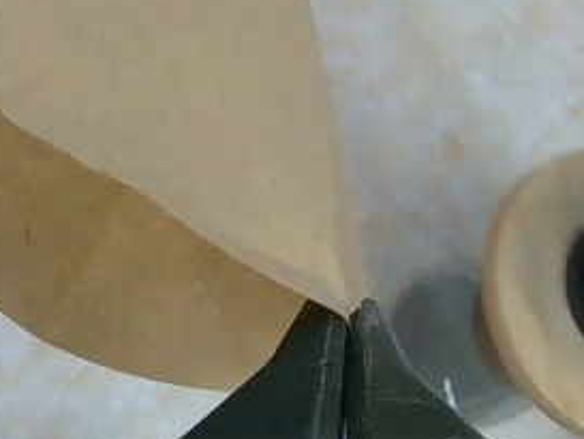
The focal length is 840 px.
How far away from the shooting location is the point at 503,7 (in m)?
0.533

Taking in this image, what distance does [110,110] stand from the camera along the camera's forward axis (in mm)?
128

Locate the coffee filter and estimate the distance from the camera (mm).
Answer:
[103,84], 128 mm

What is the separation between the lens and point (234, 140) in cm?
13.3

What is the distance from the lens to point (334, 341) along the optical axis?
11.8 centimetres

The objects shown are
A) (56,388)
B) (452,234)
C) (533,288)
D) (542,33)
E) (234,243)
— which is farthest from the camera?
(542,33)

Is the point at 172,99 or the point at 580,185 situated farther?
the point at 580,185

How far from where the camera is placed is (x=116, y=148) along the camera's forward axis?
0.416 feet

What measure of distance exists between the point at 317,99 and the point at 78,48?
1.60 inches

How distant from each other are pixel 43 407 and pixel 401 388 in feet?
1.035

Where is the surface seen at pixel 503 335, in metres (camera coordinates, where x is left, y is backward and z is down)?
(-0.079, -0.308, 0.043)

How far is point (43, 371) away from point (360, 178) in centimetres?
19.3

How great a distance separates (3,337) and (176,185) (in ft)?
0.938

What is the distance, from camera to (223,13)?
0.448ft

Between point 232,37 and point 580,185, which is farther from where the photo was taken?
point 580,185

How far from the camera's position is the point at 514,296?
0.310 m

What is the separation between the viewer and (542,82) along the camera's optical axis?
0.527 m

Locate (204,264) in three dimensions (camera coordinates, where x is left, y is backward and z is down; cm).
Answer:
(1.4, -14.0, 0.7)
